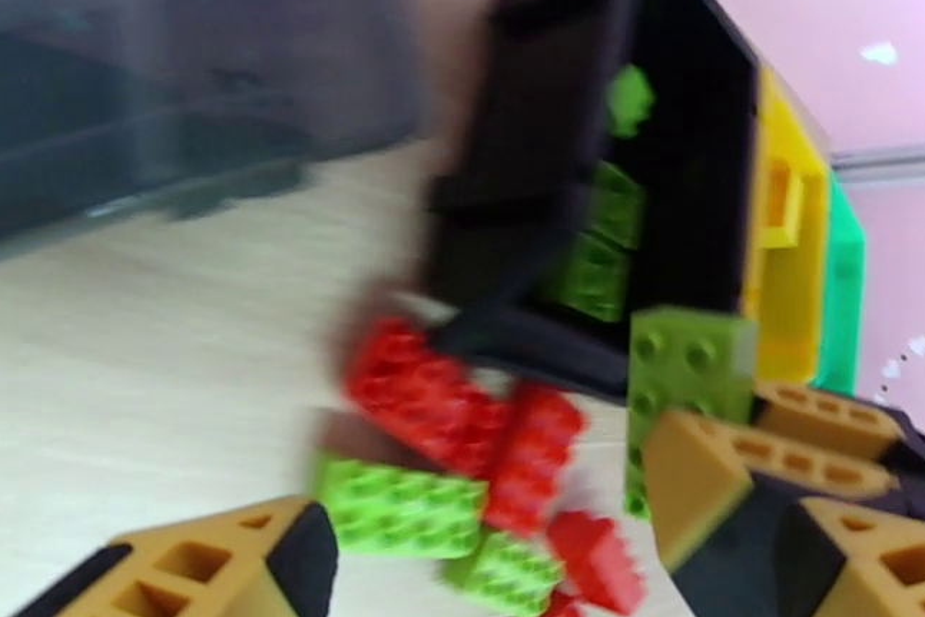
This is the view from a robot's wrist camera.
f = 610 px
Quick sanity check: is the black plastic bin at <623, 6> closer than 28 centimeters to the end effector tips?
Yep.
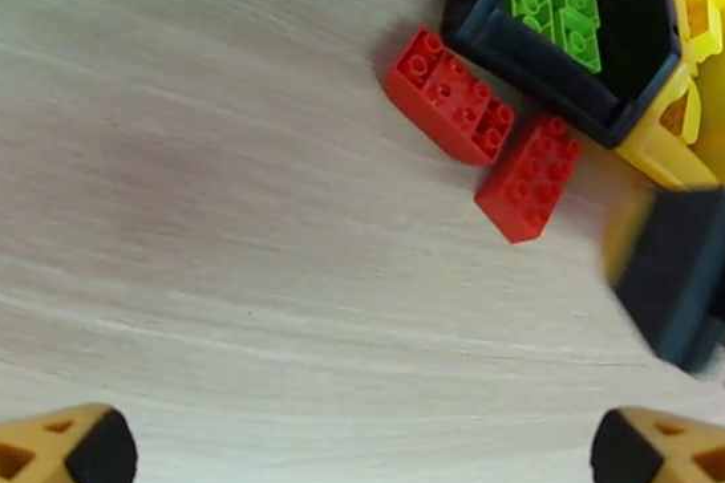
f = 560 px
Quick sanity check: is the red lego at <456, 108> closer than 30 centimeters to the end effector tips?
Yep.
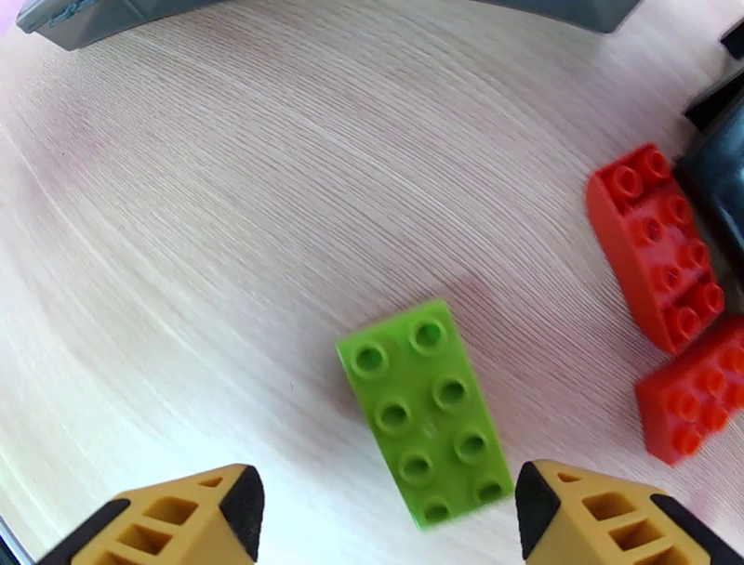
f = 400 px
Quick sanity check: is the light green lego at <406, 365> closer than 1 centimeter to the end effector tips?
Nope.
